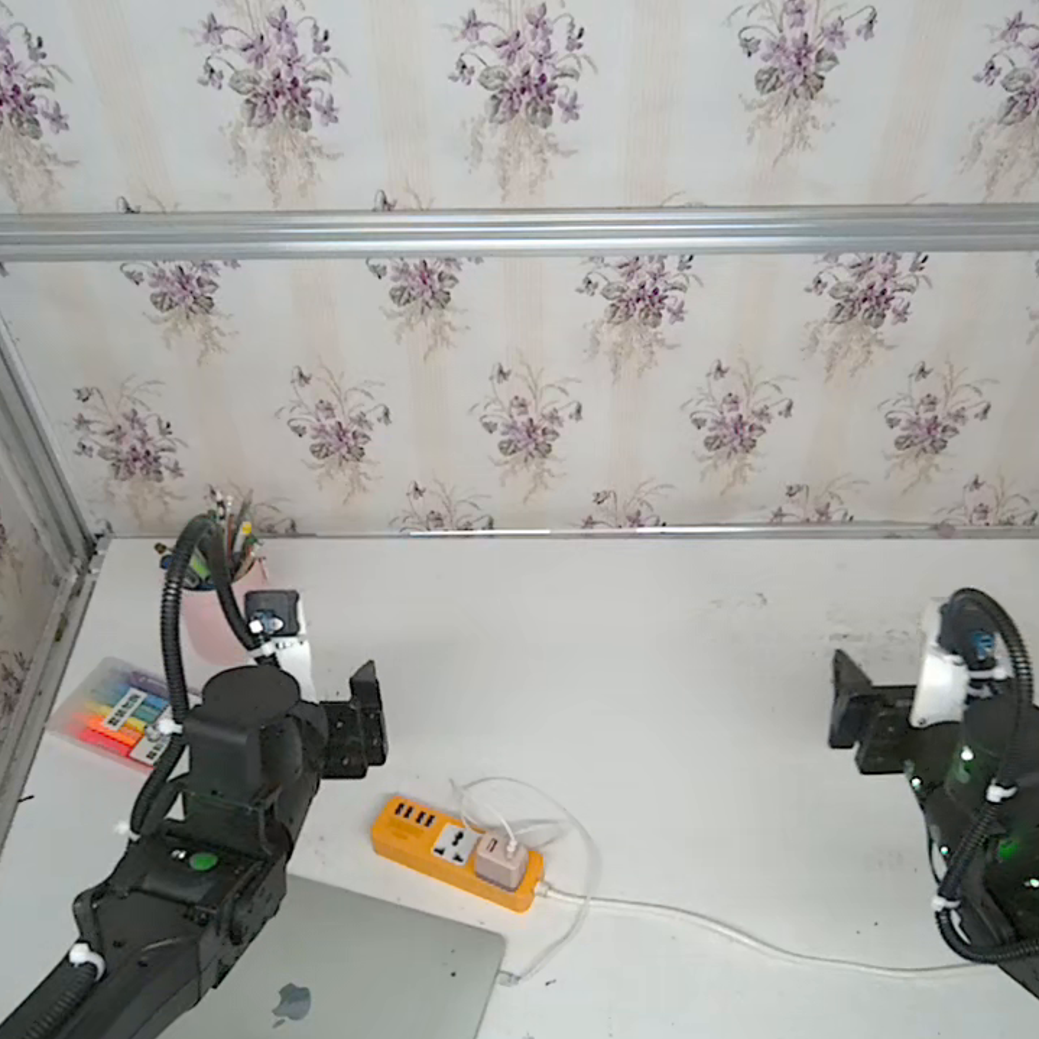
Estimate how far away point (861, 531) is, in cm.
125.1
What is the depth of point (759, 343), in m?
1.09
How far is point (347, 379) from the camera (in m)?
1.11
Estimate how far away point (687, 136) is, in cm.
93.8
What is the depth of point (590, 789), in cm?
99.8
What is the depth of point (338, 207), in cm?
96.8
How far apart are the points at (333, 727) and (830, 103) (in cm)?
68.6
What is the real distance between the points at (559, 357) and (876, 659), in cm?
45.9
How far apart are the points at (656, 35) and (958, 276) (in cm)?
38.2
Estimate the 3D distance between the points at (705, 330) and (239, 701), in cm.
67.2
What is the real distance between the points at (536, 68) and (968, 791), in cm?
68.1
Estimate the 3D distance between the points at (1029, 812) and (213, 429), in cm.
89.4
